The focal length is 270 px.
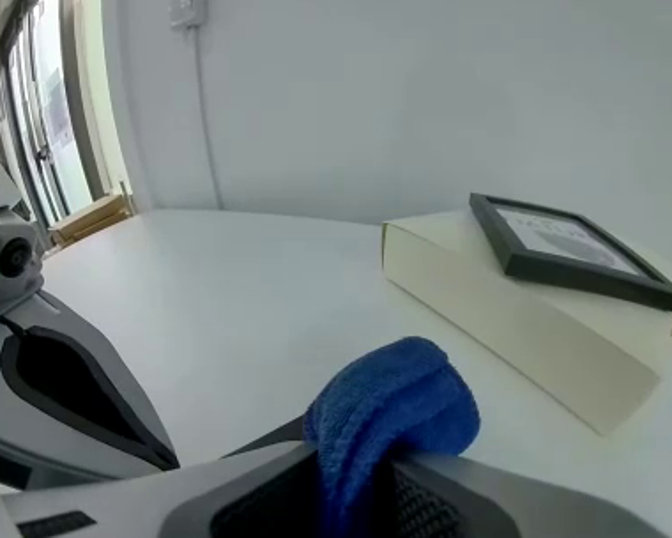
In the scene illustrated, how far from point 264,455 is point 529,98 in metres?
0.56

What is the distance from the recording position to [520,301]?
14.6cm

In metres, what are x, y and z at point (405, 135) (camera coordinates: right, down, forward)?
(0.121, -0.239, 0.450)

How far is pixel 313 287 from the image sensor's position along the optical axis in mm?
272

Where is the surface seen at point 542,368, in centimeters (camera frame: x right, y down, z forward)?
(13.3, 6.1, 13.7)

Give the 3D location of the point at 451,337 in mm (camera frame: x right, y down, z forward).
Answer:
(91, 52, 193)

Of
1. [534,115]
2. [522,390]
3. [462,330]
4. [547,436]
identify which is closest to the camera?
[547,436]

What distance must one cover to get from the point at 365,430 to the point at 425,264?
0.17 meters

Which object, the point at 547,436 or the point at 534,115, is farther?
the point at 534,115

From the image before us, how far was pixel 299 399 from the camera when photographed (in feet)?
0.49

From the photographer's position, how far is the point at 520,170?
40.4 cm

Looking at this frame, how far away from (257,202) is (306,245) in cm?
29.6

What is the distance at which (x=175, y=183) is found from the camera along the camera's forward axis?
0.66 m

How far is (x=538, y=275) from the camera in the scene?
0.466 feet

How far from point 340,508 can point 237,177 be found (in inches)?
25.62

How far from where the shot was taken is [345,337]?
20.1 cm

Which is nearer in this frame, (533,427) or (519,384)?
(533,427)

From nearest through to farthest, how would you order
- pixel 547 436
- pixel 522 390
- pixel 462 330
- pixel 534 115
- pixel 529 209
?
pixel 547 436 → pixel 522 390 → pixel 462 330 → pixel 529 209 → pixel 534 115

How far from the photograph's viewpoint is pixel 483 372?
0.16m

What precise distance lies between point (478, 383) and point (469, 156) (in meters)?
0.41

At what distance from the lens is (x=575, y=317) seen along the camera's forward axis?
0.381 feet

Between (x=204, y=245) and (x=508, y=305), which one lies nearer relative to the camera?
(x=508, y=305)

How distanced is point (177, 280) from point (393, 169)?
401 mm
